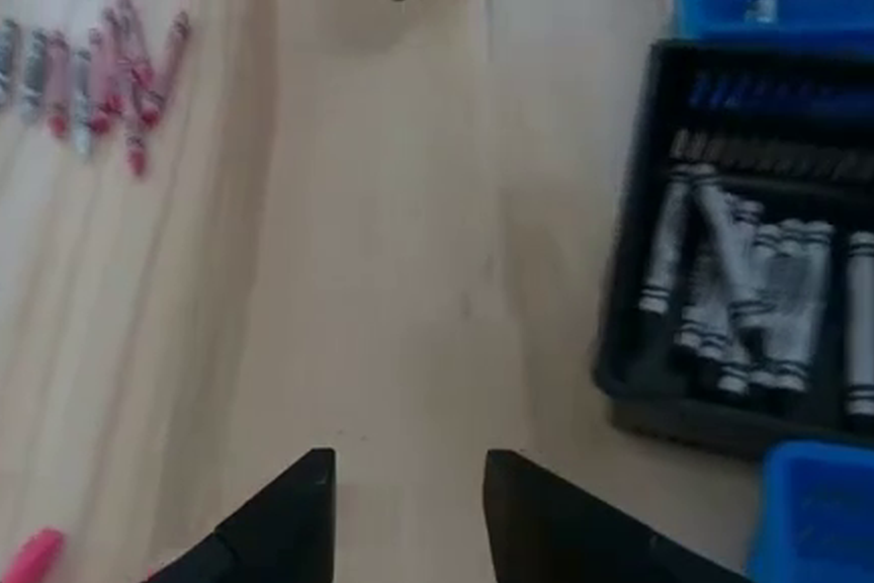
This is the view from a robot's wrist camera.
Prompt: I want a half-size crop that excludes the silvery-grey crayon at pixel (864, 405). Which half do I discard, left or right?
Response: right

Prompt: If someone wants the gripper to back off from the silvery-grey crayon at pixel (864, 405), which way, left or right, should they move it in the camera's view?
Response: left

